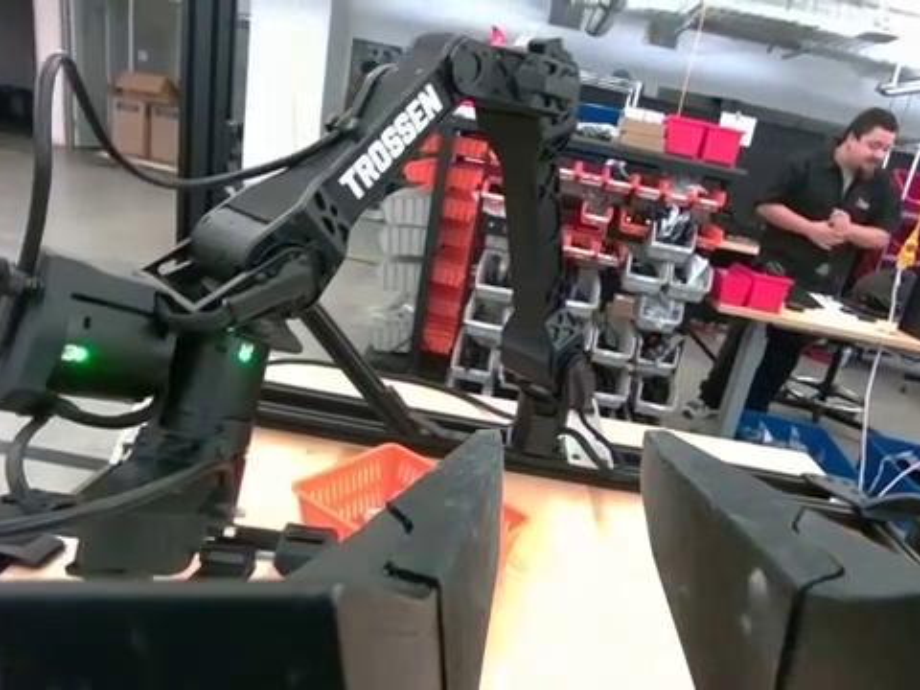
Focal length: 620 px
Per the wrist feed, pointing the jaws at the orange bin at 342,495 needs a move down.
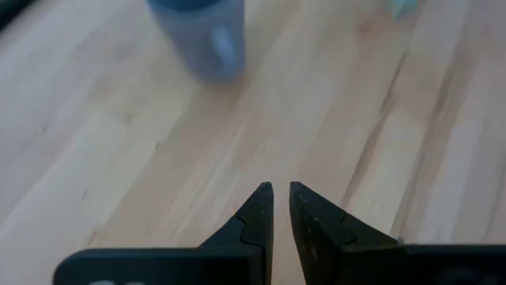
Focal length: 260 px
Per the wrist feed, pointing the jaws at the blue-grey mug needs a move up.
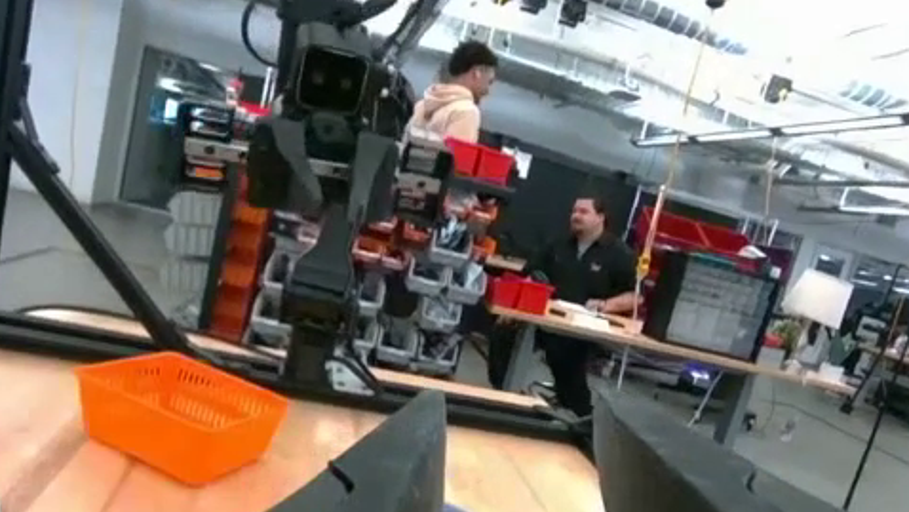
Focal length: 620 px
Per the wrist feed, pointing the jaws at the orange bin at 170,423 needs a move down.
